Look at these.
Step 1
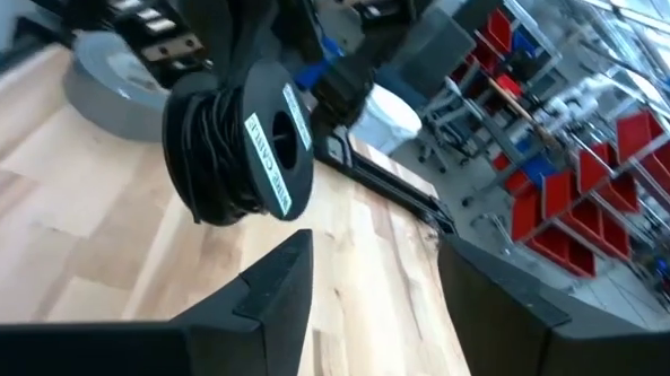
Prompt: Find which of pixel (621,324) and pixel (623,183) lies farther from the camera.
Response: Pixel (623,183), I'd say.

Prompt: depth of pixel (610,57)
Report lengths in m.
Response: Close to 4.28 meters.

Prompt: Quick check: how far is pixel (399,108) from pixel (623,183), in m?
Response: It's about 2.05 meters.

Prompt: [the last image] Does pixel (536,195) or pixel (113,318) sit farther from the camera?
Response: It's pixel (536,195).

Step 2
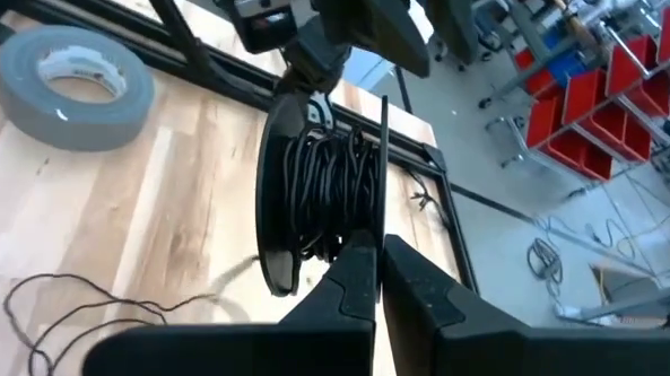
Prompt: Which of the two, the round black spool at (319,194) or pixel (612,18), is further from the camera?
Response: Pixel (612,18) sits farther back.

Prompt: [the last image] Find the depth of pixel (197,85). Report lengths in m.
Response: Estimated at 0.54 meters.

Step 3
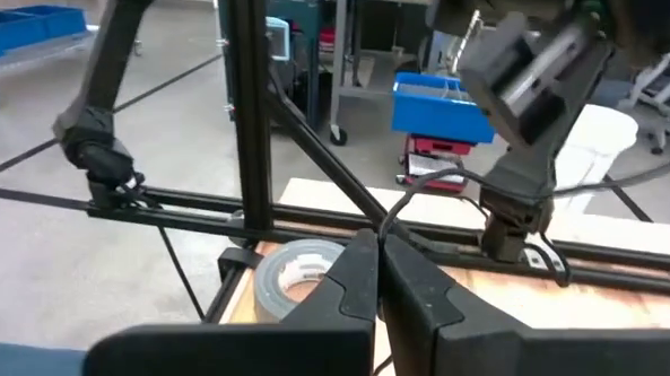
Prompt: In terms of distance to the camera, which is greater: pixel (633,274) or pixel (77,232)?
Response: pixel (77,232)

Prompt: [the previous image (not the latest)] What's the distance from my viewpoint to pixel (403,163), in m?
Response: About 0.72 meters from the camera.

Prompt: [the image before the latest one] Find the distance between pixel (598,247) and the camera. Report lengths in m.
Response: It's 3.31 meters away.

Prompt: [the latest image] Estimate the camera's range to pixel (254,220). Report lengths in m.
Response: Roughly 0.54 meters from the viewpoint.

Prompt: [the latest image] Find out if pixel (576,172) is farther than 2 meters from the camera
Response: No

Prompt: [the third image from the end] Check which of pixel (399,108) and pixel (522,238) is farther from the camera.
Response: Pixel (522,238), I'd say.

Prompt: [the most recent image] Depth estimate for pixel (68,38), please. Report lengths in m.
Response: Roughly 3.39 meters from the viewpoint.

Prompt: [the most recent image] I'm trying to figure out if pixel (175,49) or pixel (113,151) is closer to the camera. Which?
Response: Pixel (113,151) sits closer.

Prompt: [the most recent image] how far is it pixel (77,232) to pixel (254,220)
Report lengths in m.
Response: Roughly 1.54 meters.

